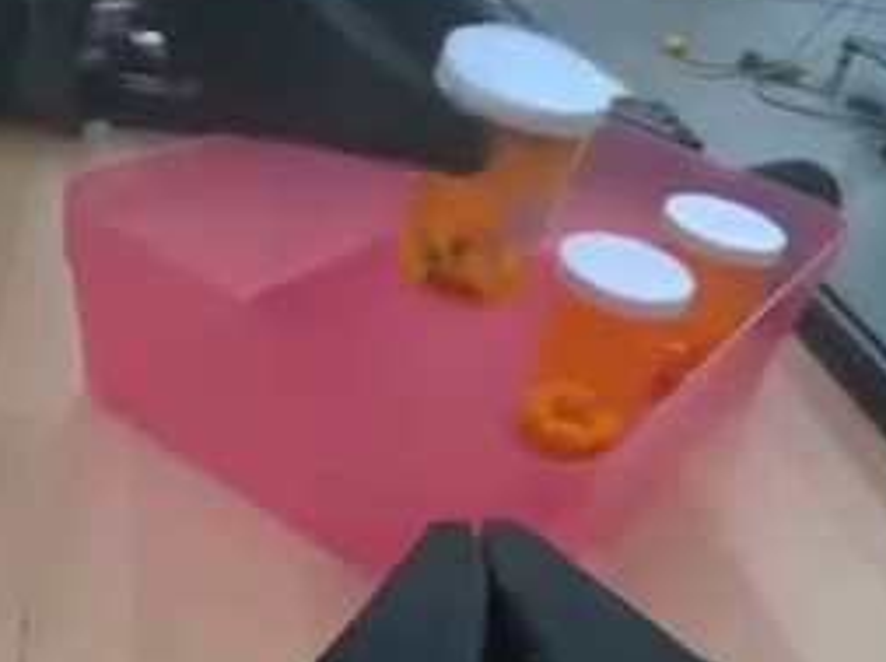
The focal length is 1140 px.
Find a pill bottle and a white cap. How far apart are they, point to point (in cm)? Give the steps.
Pill bottle: pixel (625, 285), depth ≈ 35.5 cm
White cap: pixel (516, 75), depth ≈ 29.4 cm
Offset in the image plane ≈ 6.4 cm
Depth offset = 35.5 − 29.4 = 6.1 cm
Distance = √(offset in the image plane² + depth offset²) = √(6.4² + 6.1²) = 8.8 cm
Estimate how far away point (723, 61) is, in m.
4.104
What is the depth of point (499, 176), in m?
0.296
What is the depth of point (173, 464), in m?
0.355
